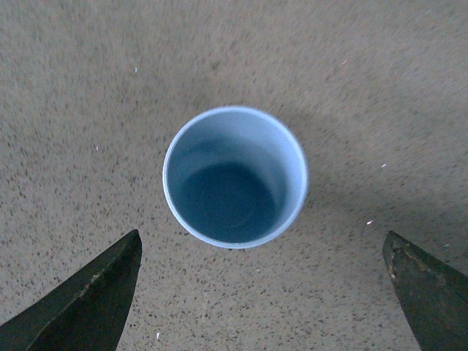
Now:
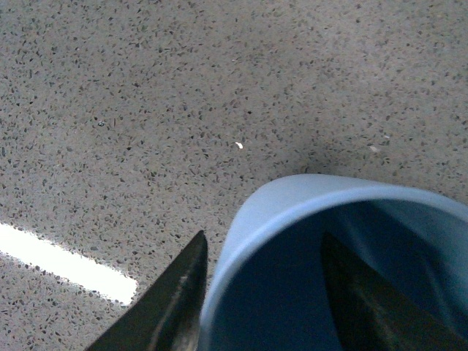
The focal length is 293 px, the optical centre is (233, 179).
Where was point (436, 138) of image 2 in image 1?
[310, 144]
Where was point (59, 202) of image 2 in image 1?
[68, 204]
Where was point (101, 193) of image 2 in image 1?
[99, 195]
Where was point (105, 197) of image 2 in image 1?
[102, 197]
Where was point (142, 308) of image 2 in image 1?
on the gripper
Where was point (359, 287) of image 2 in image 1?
on the gripper
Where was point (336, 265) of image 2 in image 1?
on the gripper
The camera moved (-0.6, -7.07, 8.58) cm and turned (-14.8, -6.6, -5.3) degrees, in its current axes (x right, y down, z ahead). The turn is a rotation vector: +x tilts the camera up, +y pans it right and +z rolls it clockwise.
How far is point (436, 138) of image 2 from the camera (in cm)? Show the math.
In image 1: (310, 144)
Lens distortion: small
Corrected for the turn = (310, 144) rotated by (14.8, 6.6, 5.3) degrees = (361, 70)
Disparity in x = 361 − 436 = -75 px
Pixels from centre = 361 − 233 = 128 px
Depth = (focal length × move right − pixels from centre × move ahead) ÷ disparity = (293 × (-0.6) − 128 × 8.58) ÷ (-75) = (-175.8 − 1098.24) ÷ (-75) = -1274.04 ÷ (-75) = 17.0 cm
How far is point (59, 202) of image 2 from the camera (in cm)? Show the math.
In image 1: (68, 204)
Lens distortion: small
Corrected for the turn = (68, 204) rotated by (14.8, 6.6, 5.3) degrees = (110, 115)
Disparity in y = 115 − 202 = -87 px
Pixels from centre = 115 − 179 = -64 px
Depth = (focal length × move down − pixels from centre × move ahead) ÷ disparity = (293 × (-7.07) − (-64) × 8.58) ÷ (-87) = (-2071.51 − (-549.12)) ÷ (-87) = -1522.39 ÷ (-87) = 17.5 cm
